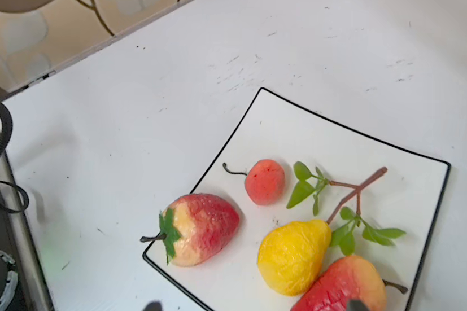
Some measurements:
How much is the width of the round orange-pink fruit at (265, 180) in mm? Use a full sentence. The real width of the round orange-pink fruit at (265, 180) is roughly 41 mm.
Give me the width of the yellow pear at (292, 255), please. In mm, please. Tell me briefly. The yellow pear at (292, 255) is approximately 51 mm in width.
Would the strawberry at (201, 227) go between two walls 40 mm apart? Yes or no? no
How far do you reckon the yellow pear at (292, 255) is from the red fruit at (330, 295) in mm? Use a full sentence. The actual distance between the yellow pear at (292, 255) and the red fruit at (330, 295) is close to 38 mm.
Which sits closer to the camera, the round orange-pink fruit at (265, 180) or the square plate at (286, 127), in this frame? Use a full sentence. Comparing how far the round orange-pink fruit at (265, 180) and the square plate at (286, 127) are from the camera, the nearer is the round orange-pink fruit.
